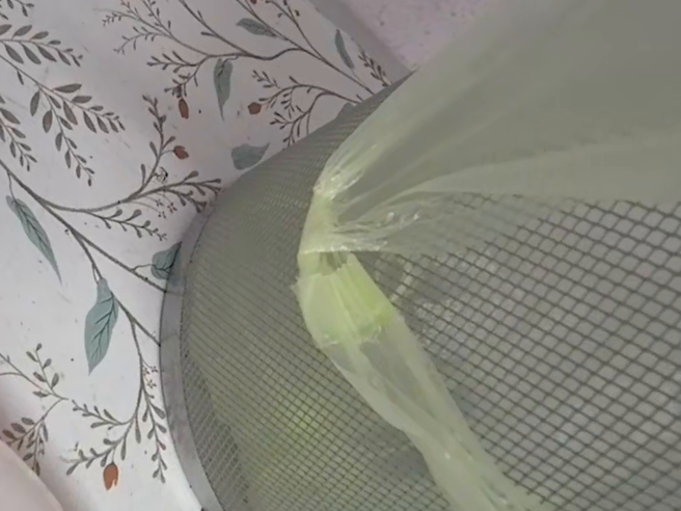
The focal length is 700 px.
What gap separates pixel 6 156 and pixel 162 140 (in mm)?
83

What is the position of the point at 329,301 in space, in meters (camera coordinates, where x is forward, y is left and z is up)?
(0.203, 0.005, -0.012)

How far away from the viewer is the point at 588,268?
18.0 cm

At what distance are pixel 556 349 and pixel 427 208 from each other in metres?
0.046

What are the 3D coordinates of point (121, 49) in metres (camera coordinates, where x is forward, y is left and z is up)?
(0.325, 0.105, 0.093)

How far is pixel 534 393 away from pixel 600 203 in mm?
45

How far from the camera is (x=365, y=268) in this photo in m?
0.212

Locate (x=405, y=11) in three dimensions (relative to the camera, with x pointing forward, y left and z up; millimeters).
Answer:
(497, -34, 148)

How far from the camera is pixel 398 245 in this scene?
0.210 meters

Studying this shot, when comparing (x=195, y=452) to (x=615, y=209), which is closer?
(x=615, y=209)

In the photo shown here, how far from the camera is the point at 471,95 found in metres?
0.194

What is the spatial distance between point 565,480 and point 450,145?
0.267ft

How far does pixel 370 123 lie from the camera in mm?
214

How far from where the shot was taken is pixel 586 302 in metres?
0.181

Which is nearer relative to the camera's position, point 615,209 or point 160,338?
point 615,209

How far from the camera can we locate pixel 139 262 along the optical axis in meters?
0.309

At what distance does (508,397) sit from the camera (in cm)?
19.6

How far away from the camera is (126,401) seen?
0.289 metres

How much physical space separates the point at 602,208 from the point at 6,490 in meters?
0.173

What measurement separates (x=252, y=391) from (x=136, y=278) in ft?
0.260
